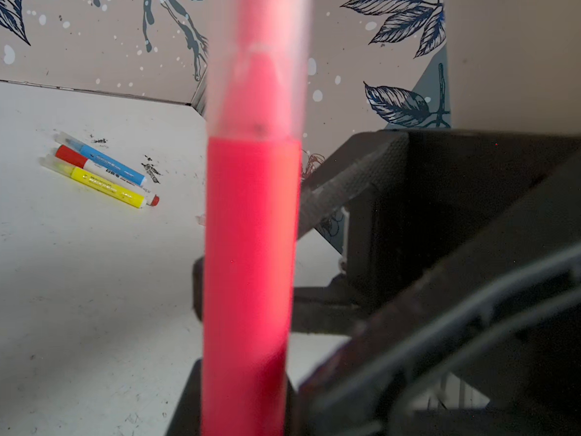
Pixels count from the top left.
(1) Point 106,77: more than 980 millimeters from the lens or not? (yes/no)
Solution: no
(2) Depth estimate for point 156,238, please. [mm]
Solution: Close to 403 millimeters.
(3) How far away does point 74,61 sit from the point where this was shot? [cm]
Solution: Estimated at 53.2 centimeters.
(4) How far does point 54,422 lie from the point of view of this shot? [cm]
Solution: Around 22.2 centimeters.
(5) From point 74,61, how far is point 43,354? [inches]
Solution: The distance is about 20.1 inches.
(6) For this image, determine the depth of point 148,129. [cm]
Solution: Looks like 58.6 centimeters.
